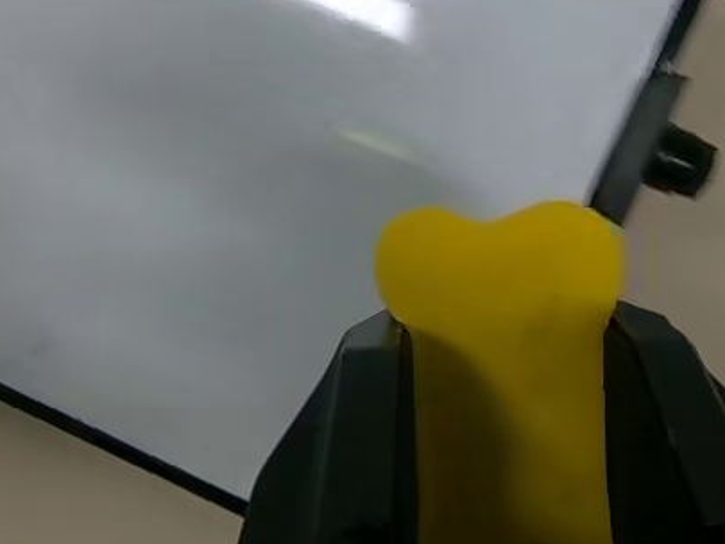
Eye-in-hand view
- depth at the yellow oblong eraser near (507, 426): 3.5 inches
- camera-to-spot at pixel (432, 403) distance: 3.5 inches
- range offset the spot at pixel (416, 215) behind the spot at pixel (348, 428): 1.0 inches
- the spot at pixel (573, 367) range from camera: 3.4 inches
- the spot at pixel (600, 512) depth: 3.3 inches
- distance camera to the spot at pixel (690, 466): 2.5 inches
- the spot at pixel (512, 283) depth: 3.5 inches
